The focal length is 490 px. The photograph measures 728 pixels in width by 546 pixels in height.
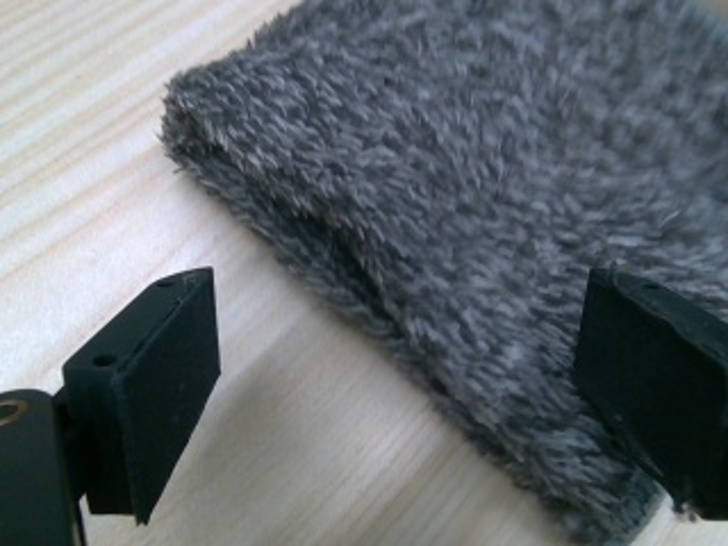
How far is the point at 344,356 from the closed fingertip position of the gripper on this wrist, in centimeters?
2.0

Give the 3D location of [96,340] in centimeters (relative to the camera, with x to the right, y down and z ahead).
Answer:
(-3.7, 0.9, 6.8)

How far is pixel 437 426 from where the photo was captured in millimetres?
115

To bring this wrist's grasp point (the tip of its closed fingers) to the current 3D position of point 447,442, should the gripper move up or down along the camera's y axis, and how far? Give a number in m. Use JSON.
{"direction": "down", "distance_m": 0.032}

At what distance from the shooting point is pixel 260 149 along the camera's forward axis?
0.099 meters

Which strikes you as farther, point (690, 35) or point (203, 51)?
point (203, 51)

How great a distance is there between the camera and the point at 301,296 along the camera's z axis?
0.124 meters

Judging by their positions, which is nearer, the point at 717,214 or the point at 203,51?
the point at 717,214

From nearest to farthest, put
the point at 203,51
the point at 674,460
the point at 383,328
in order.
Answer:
1. the point at 674,460
2. the point at 383,328
3. the point at 203,51

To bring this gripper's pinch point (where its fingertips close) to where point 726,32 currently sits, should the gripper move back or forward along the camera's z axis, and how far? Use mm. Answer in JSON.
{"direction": "forward", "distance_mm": 19}

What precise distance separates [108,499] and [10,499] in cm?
2.0

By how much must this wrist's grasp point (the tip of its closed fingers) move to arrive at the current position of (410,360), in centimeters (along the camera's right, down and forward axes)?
(0.3, 1.4, 0.3)

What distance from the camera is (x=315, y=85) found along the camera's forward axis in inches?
4.78

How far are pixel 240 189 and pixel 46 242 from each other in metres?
0.051

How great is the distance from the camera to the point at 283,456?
109 mm

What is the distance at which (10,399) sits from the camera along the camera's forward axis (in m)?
0.062

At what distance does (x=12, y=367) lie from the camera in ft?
0.362

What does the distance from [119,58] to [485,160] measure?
0.116 meters

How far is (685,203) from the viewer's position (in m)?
0.109

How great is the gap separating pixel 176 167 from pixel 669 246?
0.402 feet

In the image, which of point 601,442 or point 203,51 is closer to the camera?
point 601,442

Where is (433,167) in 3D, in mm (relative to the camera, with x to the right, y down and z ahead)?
(15, -23, 108)

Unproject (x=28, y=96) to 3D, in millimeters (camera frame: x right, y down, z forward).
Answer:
(-97, -51, 139)

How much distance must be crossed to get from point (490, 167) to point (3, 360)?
0.391 feet

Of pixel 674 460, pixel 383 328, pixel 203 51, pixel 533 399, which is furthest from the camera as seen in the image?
pixel 203 51

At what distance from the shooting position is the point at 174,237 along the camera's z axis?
127mm

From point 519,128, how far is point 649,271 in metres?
0.042
